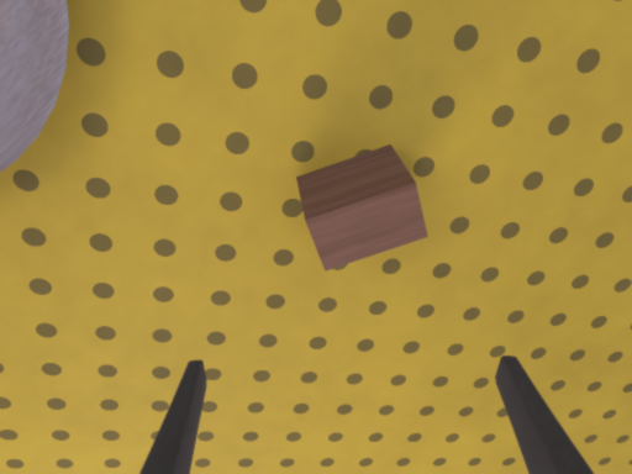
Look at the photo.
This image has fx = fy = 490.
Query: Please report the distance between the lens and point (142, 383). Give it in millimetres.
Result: 349
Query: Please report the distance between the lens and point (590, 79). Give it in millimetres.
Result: 266
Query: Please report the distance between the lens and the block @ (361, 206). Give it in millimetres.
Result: 236
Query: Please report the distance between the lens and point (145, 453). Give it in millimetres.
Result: 392
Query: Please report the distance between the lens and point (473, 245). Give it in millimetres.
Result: 318
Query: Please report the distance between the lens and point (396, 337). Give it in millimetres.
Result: 356
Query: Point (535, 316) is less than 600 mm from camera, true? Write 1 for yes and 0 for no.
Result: 1
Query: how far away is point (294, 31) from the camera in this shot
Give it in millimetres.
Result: 234
